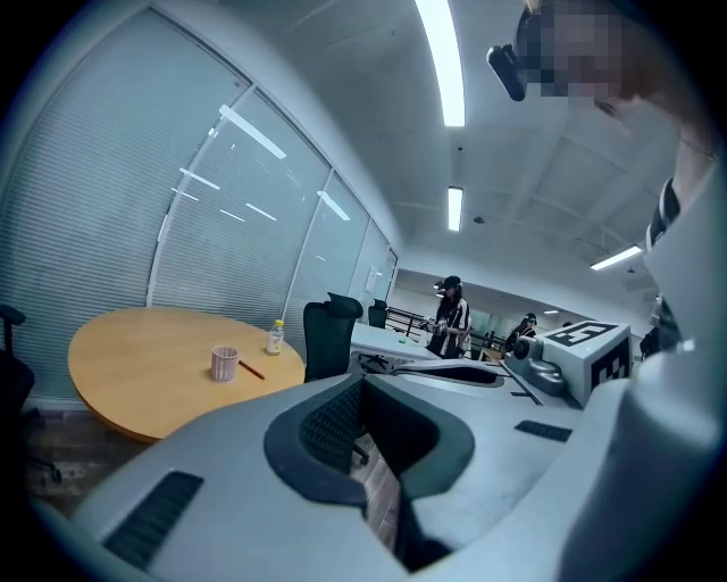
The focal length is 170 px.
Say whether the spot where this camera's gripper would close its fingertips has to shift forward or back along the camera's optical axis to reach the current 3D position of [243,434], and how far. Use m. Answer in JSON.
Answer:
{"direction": "back", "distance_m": 0.066}

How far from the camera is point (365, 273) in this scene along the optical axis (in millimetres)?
3039

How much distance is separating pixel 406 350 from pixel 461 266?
3386mm

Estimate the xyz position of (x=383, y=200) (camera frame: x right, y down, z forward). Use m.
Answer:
(0.385, -1.683, 2.943)

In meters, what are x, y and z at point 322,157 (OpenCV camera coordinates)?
(-0.425, -1.416, 1.516)

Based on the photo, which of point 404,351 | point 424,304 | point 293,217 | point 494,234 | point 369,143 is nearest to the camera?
point 293,217

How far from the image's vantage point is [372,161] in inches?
91.70

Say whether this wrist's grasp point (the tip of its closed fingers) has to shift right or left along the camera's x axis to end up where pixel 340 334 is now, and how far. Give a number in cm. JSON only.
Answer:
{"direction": "left", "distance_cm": 17.7}

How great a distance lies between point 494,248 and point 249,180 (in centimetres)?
501.4

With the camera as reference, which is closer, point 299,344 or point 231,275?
point 231,275

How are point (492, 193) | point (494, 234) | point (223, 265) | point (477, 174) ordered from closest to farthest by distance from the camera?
point (223, 265) → point (477, 174) → point (492, 193) → point (494, 234)

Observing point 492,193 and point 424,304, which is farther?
point 424,304

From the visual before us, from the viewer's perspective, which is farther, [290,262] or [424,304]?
[424,304]

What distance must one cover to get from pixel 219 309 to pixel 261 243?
0.610 meters

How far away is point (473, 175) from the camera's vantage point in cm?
246.1

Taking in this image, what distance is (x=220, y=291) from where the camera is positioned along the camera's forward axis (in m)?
1.041

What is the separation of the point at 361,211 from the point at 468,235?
316.3 cm

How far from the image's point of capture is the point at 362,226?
259.2 cm

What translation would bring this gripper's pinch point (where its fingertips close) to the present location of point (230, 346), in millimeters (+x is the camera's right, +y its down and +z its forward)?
(-628, 202, 560)

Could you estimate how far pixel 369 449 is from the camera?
113.9 centimetres

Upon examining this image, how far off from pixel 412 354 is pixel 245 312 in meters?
1.564

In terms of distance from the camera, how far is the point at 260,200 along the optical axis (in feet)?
3.724

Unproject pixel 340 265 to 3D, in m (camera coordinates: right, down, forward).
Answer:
(-0.304, -0.359, 2.314)

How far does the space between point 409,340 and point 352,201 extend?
79.69 inches

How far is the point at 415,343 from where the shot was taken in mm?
2086

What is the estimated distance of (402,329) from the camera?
457.6 centimetres

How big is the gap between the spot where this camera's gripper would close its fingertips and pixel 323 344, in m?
1.115
